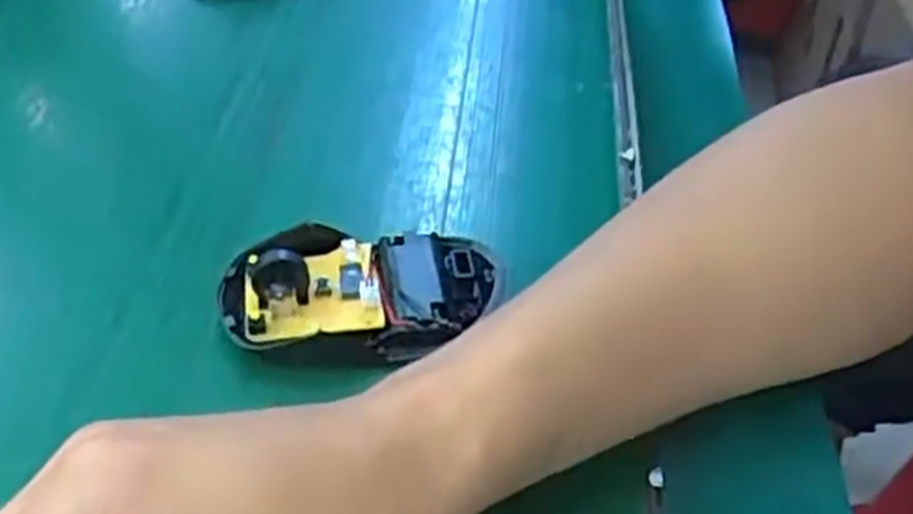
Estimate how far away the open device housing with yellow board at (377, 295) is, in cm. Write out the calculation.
Opposite edges: (218, 286), (500, 293)
Actual size ≈ 9.7 cm
Size in the image = √((500 - 218)² + (293 - 286)²) = 282 px
Focal length ≈ 960 px
Depth = focal length × actual size / size in the image = 960 × 9.7 / 282 = 33.0 cm
